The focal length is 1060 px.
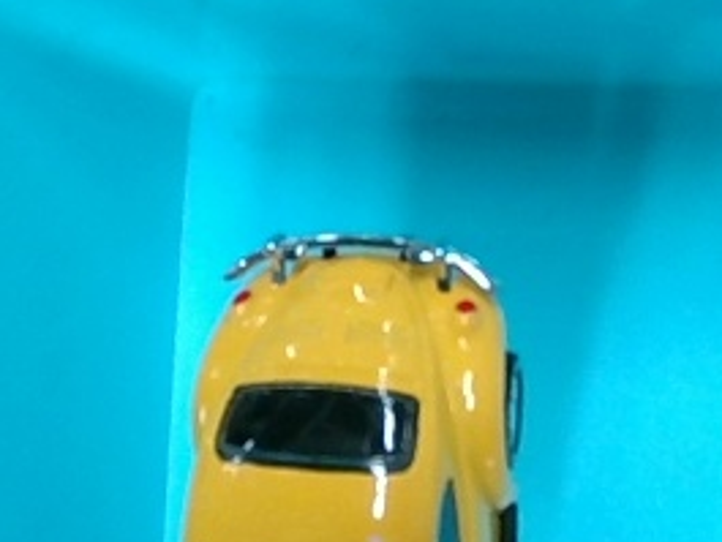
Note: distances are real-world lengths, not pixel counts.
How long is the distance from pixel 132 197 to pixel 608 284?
0.121m

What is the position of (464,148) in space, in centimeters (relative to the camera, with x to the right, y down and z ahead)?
(2.6, -3.0, 26.1)

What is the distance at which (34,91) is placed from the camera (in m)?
0.236

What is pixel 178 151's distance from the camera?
0.943 feet

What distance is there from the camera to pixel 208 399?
0.470ft

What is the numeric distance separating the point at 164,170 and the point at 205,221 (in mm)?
18

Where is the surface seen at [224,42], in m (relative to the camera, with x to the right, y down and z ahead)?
(-0.032, -0.054, 0.251)

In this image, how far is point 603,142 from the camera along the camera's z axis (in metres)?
0.247

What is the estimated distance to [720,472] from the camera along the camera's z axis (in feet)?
0.782

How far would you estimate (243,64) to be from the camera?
10.65 inches

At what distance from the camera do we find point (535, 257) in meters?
0.254

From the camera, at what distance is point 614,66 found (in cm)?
23.3

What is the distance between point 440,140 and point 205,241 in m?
0.072

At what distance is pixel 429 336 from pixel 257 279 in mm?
27

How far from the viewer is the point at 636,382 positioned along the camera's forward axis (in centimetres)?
24.5

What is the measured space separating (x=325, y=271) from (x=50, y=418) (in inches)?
5.11

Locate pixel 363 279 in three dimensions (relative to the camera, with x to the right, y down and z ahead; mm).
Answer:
(1, 1, 147)
